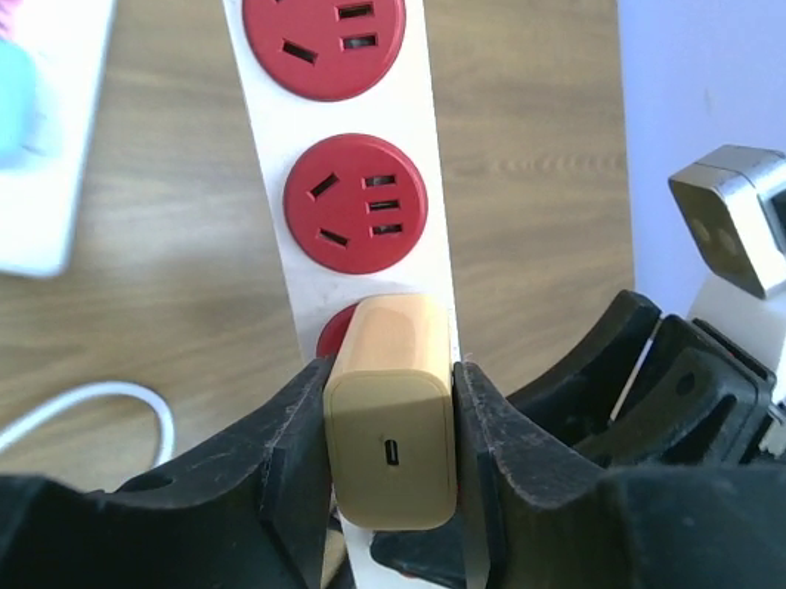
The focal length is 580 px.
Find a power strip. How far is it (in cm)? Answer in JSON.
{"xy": [327, 25], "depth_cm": 13.1}
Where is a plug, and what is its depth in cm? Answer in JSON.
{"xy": [389, 388], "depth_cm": 11.6}
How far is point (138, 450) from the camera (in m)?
0.312
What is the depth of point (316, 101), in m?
0.143
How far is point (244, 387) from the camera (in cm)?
35.2
